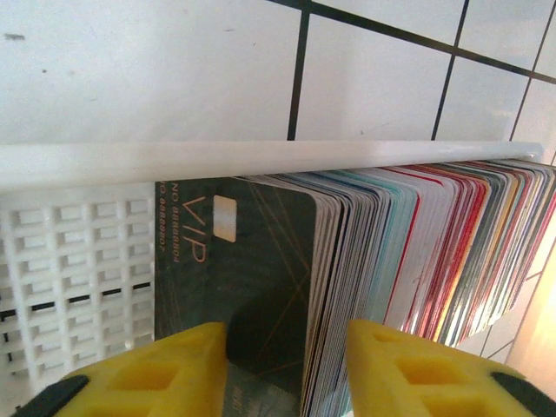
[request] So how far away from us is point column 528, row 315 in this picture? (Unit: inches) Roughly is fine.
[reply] 18 in
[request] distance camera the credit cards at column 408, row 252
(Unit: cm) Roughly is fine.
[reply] 10 cm
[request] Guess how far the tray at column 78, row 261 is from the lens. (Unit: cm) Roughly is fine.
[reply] 10 cm
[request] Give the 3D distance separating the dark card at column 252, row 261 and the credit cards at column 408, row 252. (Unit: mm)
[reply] 50 mm
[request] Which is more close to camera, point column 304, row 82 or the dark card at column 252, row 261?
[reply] the dark card at column 252, row 261
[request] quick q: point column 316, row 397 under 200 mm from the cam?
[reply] yes
